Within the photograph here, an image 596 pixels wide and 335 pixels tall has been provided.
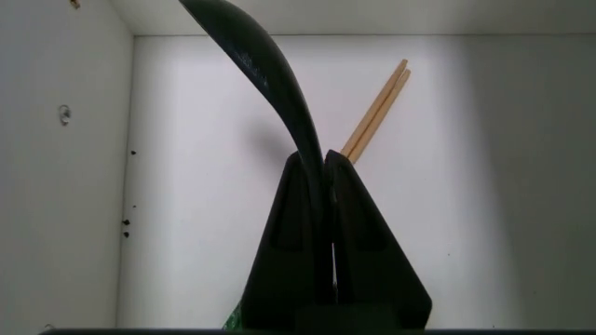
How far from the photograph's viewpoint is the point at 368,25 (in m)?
0.19

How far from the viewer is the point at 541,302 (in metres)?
0.17

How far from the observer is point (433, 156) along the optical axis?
0.18 meters

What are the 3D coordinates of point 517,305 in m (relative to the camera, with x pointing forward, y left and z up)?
(0.170, -0.125, -0.078)

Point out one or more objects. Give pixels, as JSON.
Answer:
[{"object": "spoon", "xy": [256, 64]}]

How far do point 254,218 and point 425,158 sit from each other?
107 millimetres

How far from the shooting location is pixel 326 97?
7.44 inches

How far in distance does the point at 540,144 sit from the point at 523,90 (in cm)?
3.5

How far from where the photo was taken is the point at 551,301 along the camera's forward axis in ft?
0.56

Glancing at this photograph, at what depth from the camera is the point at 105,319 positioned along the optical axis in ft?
0.56

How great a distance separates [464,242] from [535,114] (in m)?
0.09

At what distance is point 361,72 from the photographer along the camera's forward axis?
190mm

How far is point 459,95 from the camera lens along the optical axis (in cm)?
18.5

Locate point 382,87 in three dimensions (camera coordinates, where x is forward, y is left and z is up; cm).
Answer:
(18.9, -5.3, 5.0)

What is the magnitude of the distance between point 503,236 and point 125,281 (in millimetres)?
226
